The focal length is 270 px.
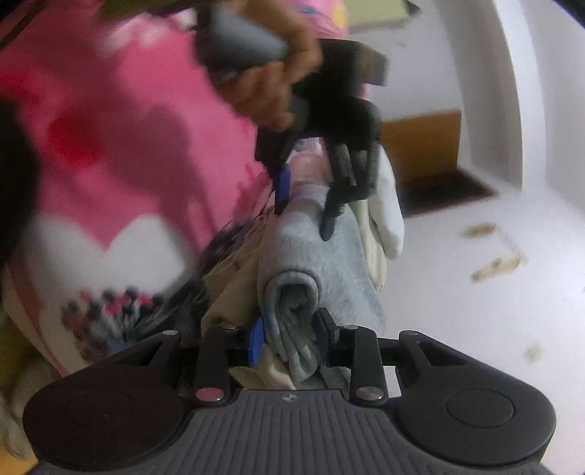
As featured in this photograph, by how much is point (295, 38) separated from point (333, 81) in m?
0.049

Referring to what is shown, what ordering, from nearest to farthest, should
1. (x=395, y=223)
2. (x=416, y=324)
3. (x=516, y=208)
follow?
(x=395, y=223) → (x=416, y=324) → (x=516, y=208)

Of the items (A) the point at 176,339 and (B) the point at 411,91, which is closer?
(A) the point at 176,339

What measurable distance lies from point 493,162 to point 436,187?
37.25 inches

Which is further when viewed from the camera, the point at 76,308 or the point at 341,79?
the point at 341,79

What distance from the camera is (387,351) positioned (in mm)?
89

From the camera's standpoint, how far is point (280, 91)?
160 millimetres

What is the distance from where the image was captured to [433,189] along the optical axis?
2.554m

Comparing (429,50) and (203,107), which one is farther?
(429,50)

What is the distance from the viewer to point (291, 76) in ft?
0.514

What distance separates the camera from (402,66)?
217.8 cm

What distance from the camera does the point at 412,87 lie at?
2.278 m

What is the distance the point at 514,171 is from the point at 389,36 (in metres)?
1.847

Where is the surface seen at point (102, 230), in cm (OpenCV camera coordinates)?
(-12.4, -1.4, 14.8)

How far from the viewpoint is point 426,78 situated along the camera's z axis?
7.195 ft

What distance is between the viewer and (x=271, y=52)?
137 millimetres

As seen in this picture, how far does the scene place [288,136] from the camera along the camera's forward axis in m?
0.227

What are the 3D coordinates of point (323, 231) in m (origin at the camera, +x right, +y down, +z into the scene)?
(0.027, -0.017, 0.229)

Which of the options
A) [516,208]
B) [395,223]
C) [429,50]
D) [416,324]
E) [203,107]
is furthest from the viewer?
[429,50]

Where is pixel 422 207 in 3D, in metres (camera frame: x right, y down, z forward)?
(1.226, -0.413, 2.305)

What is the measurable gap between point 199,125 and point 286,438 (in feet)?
1.110

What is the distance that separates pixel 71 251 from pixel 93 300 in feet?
0.130

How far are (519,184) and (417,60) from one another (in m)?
1.634
